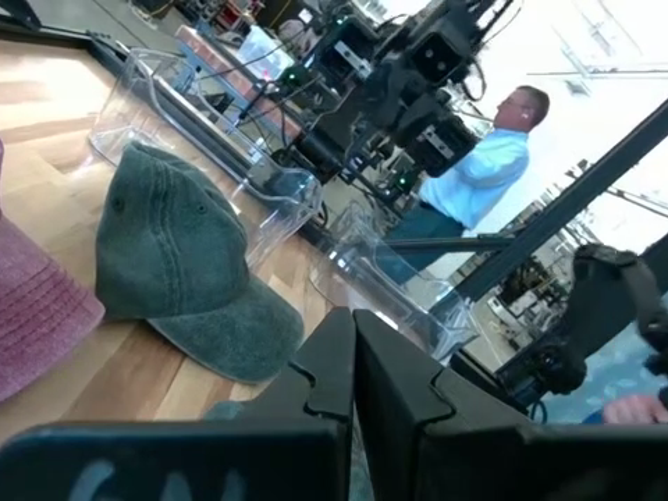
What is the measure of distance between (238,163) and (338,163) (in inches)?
10.18

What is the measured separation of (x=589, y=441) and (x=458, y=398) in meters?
0.030

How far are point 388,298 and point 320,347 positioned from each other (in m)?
0.619

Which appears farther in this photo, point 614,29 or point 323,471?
point 614,29

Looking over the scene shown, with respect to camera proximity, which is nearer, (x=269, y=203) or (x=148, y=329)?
(x=148, y=329)

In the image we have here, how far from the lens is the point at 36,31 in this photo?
537 mm

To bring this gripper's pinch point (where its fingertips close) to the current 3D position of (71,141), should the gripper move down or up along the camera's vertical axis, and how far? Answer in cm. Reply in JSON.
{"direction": "up", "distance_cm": 12.5}

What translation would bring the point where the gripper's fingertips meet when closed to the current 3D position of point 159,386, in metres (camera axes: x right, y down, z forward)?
(-0.122, 0.070, 0.182)

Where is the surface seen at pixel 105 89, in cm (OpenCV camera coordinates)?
(-29.2, -20.5, 56.2)

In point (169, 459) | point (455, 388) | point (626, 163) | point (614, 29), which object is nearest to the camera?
point (169, 459)

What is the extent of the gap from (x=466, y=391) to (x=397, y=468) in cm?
1.6

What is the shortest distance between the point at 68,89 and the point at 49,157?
0.530 feet

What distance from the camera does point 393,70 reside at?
1.500 feet

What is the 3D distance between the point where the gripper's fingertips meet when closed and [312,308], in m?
0.440

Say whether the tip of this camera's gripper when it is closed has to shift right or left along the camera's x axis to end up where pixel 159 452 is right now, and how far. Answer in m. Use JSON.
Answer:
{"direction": "left", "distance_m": 0.019}

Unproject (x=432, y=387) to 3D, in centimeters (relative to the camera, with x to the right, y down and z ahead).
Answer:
(1.5, 2.0, 6.8)

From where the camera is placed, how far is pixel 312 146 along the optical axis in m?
0.728

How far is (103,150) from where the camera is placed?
450 mm

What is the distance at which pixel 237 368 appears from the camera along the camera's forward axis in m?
0.355

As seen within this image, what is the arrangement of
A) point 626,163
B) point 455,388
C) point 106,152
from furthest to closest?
point 626,163, point 106,152, point 455,388

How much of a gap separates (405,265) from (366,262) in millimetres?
78

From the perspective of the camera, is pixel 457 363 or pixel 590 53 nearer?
pixel 457 363

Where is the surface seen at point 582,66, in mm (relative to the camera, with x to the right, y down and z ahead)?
(2139, -1590, 3943)

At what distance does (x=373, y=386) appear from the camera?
8.1 centimetres

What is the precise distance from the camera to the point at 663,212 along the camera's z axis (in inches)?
138.58

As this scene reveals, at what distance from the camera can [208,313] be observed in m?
0.355

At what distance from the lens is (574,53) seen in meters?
3.941
